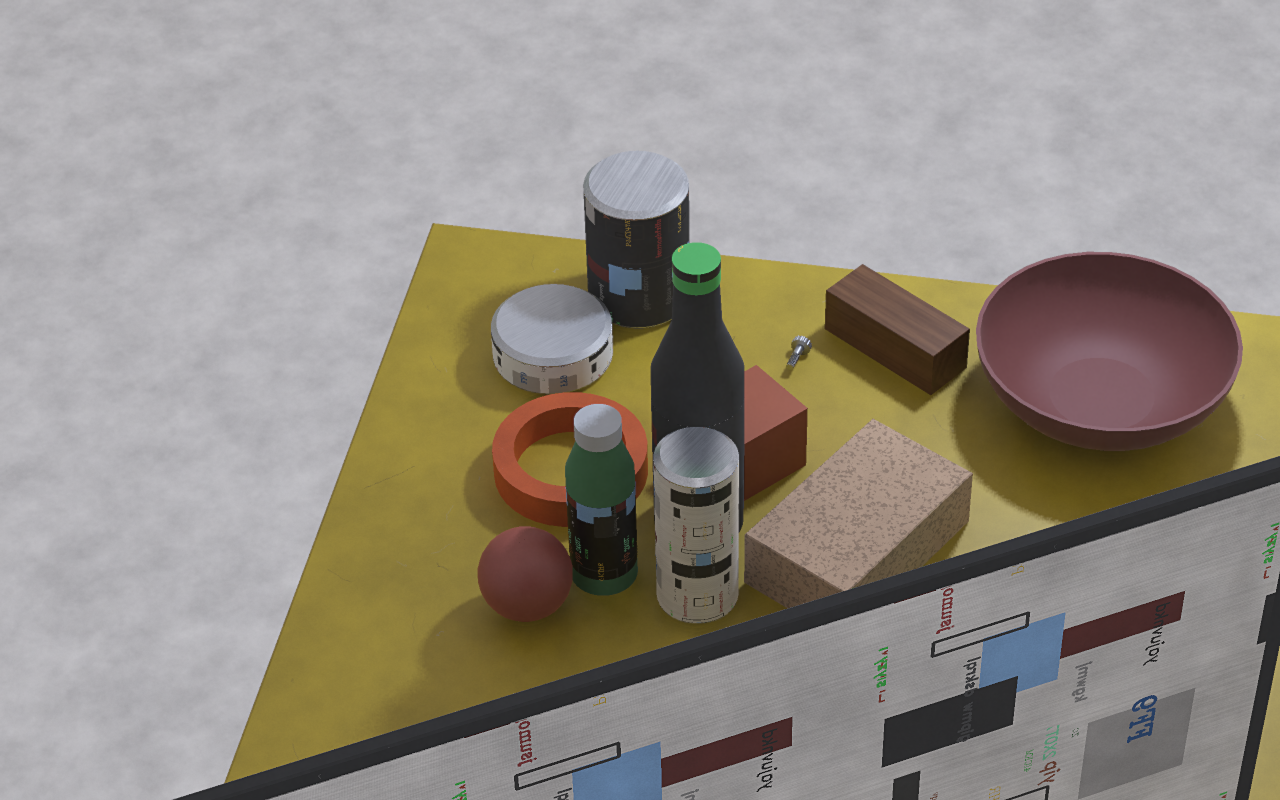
Order the can at (x=696, y=524) and the spot at pixel (x=1248, y=721) by distance to the camera: which is closest?
Answer:
The spot at pixel (x=1248, y=721)
distance camera the ball at (x=525, y=574)
In m, please.
Answer:
About 1.82 m
Tell me the distance from the viewpoint to the bolt at (x=799, y=350). In m, please.
Answer:
About 2.02 m
How far do you reckon the spot at pixel (x=1144, y=664) is from the ball at (x=525, y=574)? In m, please.
Answer:
About 0.57 m
Please tell me the depth of the spot at pixel (x=1144, y=664) as seen from the camera. In m, please.
Answer:
About 1.34 m
Can you tell if the spot at pixel (x=913, y=444) is more than 4.1 m away from the camera?
Answer:
No
From this vantage point, how far off is the box at (x=858, y=519)? In m, please.
Answer:
About 1.85 m
